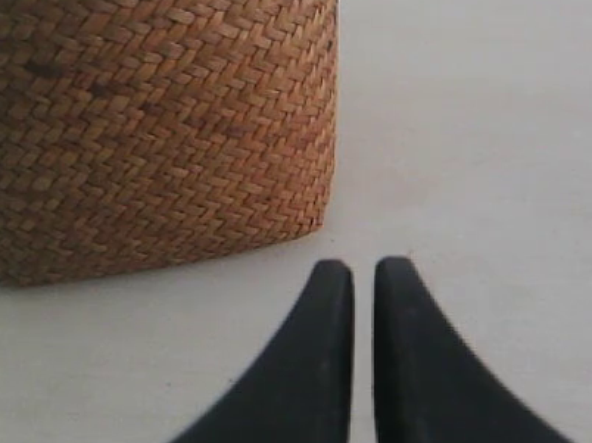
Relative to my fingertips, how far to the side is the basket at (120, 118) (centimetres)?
It's 9.3 cm to the left.
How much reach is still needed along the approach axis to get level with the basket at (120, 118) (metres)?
About 0.159 m along the axis.
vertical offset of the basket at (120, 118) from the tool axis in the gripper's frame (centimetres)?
The gripper should go 2.6 cm down.
